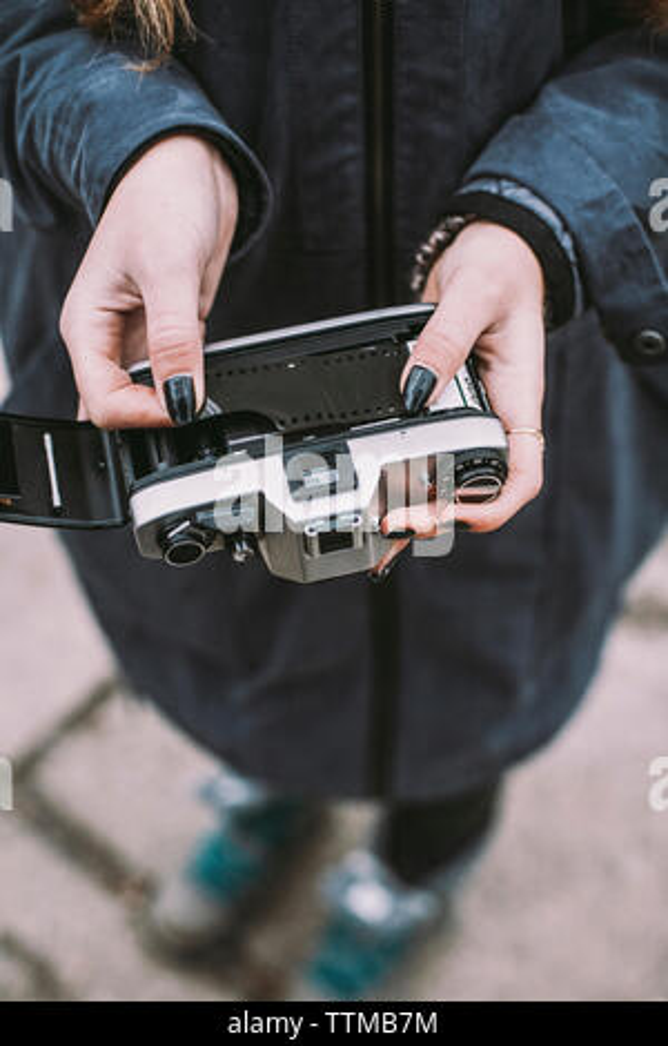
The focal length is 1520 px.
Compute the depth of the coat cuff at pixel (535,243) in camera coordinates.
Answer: About 59.2 centimeters
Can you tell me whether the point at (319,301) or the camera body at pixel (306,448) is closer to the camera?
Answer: The camera body at pixel (306,448)
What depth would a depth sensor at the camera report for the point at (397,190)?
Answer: About 61.9 centimeters
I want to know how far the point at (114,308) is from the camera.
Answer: About 59.0 centimeters
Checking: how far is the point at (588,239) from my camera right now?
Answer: About 59.5 centimeters
